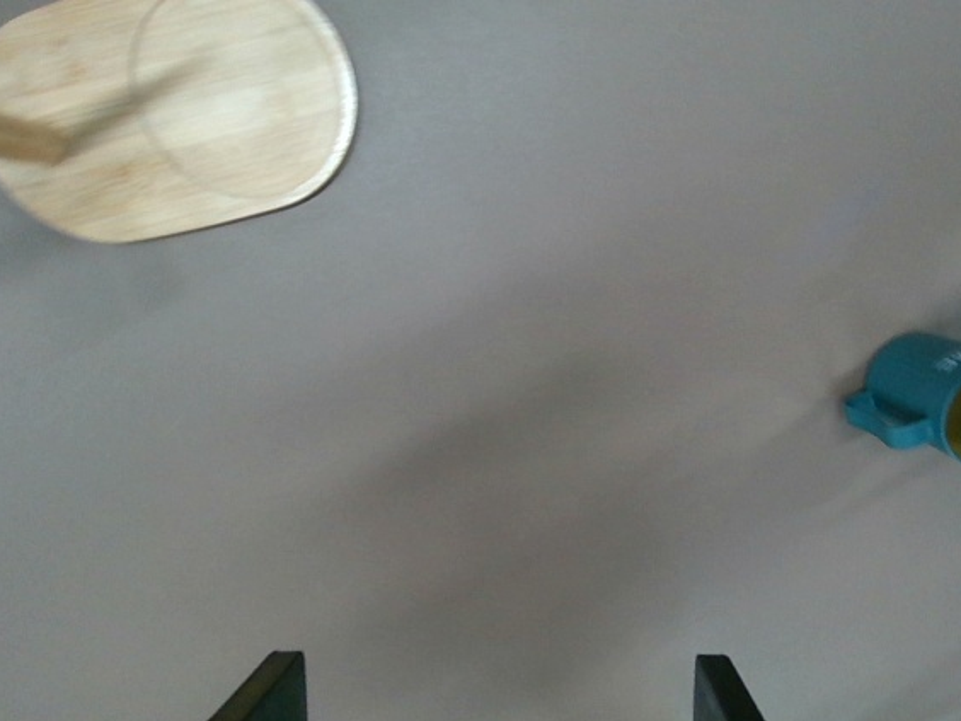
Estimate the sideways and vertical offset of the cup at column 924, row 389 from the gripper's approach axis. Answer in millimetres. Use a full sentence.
The sideways and vertical offset from the gripper's axis to the cup at column 924, row 389 is 276mm to the right and 55mm up.

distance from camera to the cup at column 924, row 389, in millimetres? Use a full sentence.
The depth of the cup at column 924, row 389 is 459mm.

